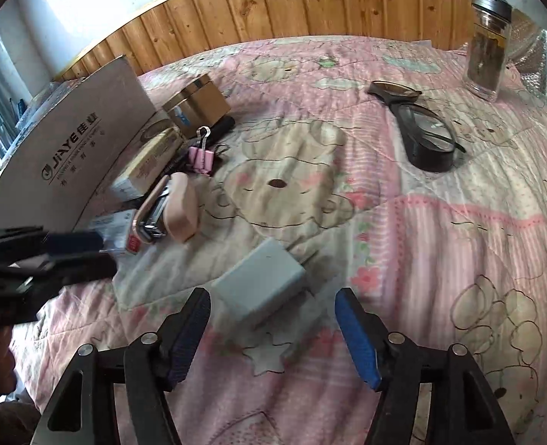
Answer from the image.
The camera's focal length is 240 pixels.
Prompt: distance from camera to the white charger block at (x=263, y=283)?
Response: I'd estimate 11.3 centimetres.

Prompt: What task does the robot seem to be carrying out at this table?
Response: Picking up small tabletop items

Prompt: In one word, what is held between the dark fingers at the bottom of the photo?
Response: Nothing

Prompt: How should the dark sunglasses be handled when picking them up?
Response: Gently, without touching the lenses

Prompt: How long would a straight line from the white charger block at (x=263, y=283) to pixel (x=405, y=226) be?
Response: Best guess: 9.5 centimetres.

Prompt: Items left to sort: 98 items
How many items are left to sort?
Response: There are 98 items left to sort.

